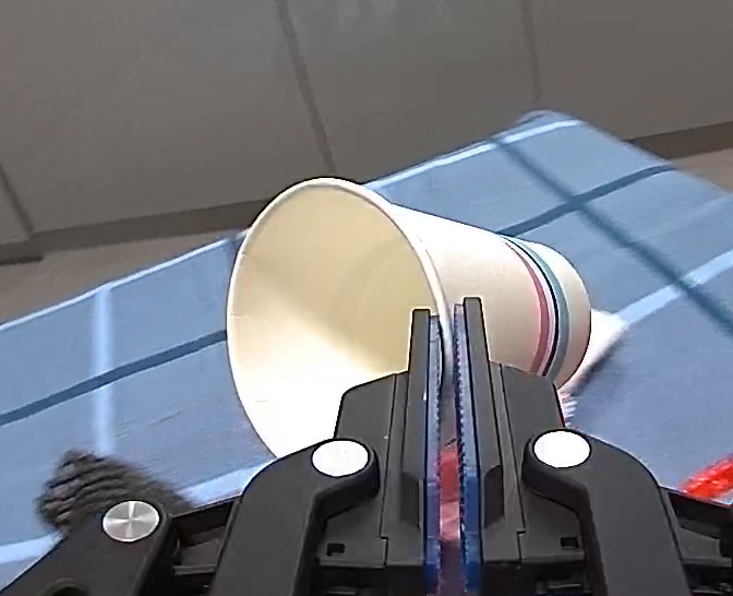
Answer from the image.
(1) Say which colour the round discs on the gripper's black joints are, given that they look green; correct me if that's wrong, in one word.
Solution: Silver
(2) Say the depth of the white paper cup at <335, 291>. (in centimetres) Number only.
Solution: 16.5
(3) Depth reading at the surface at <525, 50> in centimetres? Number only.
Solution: 112.3
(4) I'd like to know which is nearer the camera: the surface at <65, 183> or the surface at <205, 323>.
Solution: surface at <205, 323>
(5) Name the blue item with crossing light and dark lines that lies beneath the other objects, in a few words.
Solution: a plaid cloth
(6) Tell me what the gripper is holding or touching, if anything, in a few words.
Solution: the rim of a paper cup
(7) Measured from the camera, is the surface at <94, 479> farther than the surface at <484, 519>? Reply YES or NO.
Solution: YES
